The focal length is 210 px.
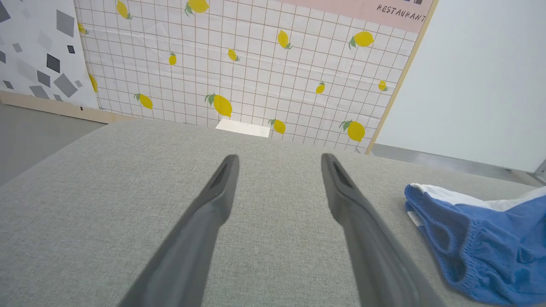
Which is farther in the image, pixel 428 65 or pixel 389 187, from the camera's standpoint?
pixel 428 65

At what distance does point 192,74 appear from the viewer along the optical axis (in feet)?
2.721

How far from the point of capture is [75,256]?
0.170 m

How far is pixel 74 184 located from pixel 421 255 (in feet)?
1.338

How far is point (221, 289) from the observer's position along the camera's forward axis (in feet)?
0.548

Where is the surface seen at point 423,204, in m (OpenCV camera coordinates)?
(0.185, 0.072, 0.247)

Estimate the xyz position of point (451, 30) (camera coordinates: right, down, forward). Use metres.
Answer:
(0.727, -0.463, 0.804)

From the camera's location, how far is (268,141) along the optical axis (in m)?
0.396

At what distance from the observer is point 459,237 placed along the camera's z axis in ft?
0.657

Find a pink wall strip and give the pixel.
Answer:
(362, 6)

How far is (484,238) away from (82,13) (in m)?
1.210

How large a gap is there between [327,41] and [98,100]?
1.022m

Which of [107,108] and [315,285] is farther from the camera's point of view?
[107,108]

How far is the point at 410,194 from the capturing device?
0.862 ft

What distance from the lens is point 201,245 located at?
0.226 ft

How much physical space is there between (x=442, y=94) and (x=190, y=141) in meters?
1.125

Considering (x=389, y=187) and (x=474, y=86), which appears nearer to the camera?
(x=389, y=187)

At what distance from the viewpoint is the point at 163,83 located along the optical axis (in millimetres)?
858
